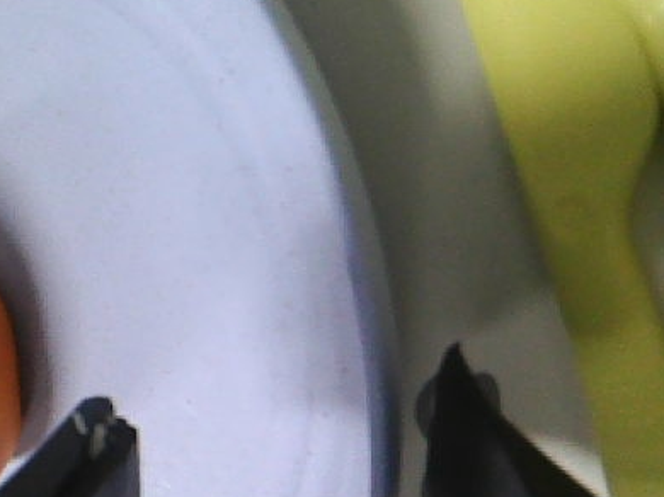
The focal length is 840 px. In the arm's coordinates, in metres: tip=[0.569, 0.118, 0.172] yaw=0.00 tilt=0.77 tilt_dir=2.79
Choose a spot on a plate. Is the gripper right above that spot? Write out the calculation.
Plate: at (17, 58)
Spot straight below the gripper: (380, 412)
Gap right in the image ≈ -0.099 m
Gap up in the image ≈ 0.063 m
Image right, in the arm's axes = (cos(yaw), sin(yaw)) = (cos(0.00), sin(0.00)) = (1.000, 0.000)
Image up, in the arm's axes = (-sin(yaw), cos(yaw)) = (0.000, 1.000)
Move = gap right × image right + gap up × image up = -0.099 × (1.000, 0.000) + 0.063 × (0.000, 1.000) = (-0.099, 0.063) m
Goal = tip + move = (0.569, 0.118) + (-0.099, 0.063) = (0.470, 0.181) m
Distance to move = √((-0.099)² + 0.063²) = 0.117 m
Lined up (within 0.02 m)? 0.117 ≥ 0.02, so no
